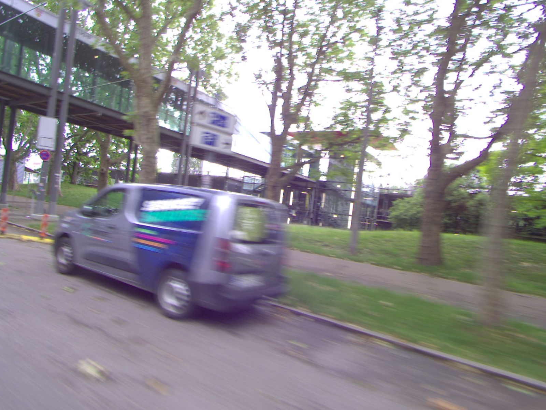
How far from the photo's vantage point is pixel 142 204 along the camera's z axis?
5.27 meters

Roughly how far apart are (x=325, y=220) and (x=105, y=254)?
3083 cm

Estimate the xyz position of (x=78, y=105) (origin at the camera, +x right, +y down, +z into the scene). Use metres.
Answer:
(-8.21, -4.03, 14.60)

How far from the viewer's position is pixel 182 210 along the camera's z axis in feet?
15.7

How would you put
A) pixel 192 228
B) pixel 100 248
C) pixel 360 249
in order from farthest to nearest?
pixel 360 249, pixel 100 248, pixel 192 228

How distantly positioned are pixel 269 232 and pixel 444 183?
9281 millimetres

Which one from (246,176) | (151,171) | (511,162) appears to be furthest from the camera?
(246,176)

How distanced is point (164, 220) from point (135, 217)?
679 millimetres

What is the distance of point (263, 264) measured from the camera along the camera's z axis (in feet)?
15.7

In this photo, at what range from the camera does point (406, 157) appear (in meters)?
19.1

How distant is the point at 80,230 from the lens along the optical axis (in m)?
5.95

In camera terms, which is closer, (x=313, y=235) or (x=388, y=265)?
(x=388, y=265)

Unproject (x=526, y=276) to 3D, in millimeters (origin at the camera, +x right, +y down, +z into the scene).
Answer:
(9154, 2494, 11864)

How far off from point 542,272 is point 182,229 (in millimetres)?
13439

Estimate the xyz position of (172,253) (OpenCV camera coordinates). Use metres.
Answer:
(-1.37, 0.64, 4.63)

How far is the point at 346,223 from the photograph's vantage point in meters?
33.8

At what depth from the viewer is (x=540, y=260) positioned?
527 inches

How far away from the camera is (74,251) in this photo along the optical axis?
601cm

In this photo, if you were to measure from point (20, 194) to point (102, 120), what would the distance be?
17.1 meters

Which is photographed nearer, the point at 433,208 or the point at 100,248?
the point at 100,248

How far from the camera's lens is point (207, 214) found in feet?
14.8

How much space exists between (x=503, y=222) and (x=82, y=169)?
5246 cm

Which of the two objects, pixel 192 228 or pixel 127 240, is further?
pixel 127 240
